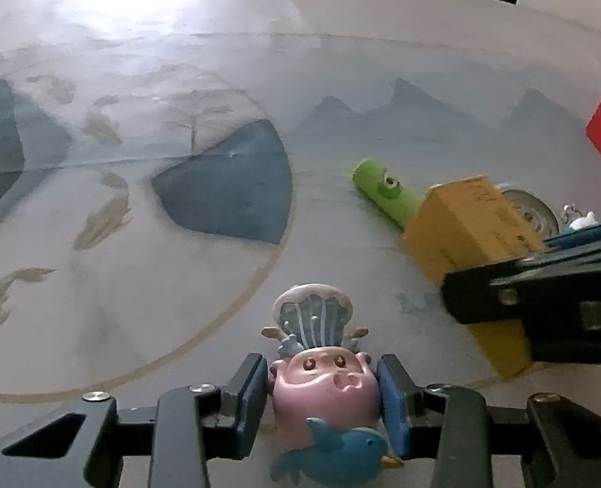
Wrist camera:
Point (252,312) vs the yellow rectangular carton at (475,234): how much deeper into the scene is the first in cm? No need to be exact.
Approximately 3 centimetres
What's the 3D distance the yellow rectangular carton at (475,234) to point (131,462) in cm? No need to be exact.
Approximately 14 centimetres
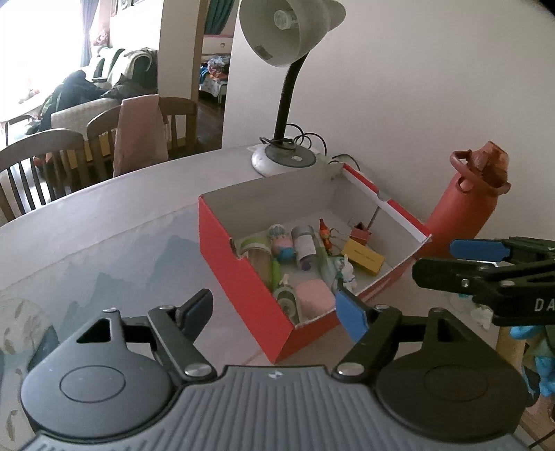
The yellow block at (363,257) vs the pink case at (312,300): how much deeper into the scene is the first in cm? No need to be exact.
Approximately 6 centimetres
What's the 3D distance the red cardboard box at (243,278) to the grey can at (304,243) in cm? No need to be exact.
Approximately 14 centimetres
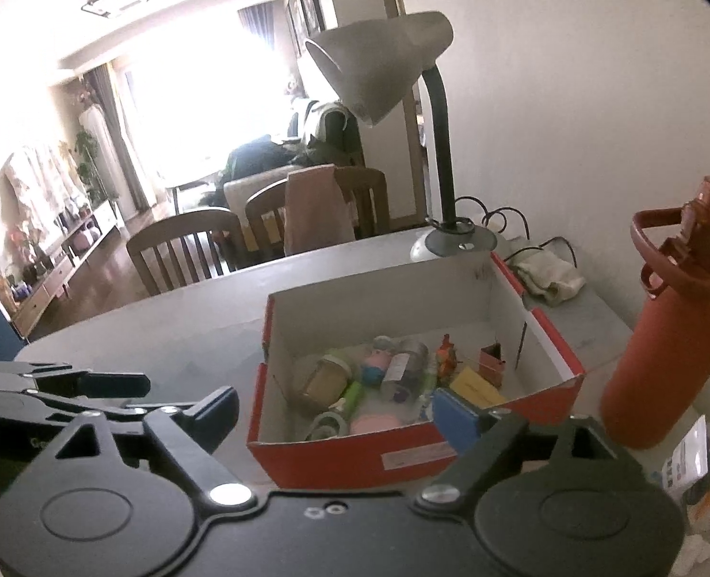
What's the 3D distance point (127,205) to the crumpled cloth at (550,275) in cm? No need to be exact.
Approximately 489 centimetres
